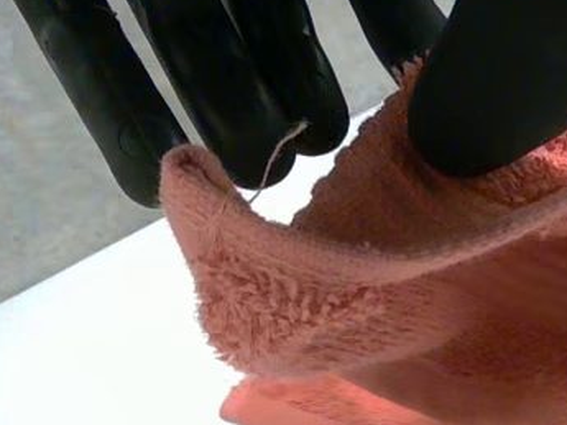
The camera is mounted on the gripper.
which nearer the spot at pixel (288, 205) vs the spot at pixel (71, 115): spot at pixel (288, 205)
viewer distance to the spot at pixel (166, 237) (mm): 625
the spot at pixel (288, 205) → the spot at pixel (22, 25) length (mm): 306
